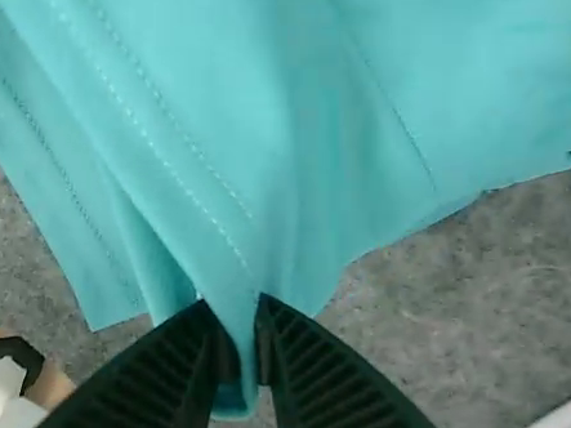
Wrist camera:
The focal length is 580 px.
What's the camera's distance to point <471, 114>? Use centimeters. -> roughly 16.7cm
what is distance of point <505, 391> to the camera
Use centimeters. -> roughly 23.9cm
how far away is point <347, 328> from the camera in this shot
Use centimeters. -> roughly 22.3cm
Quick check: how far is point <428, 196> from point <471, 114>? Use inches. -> roughly 1.1in
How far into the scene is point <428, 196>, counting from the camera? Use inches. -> roughly 7.0in
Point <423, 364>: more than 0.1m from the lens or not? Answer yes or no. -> yes
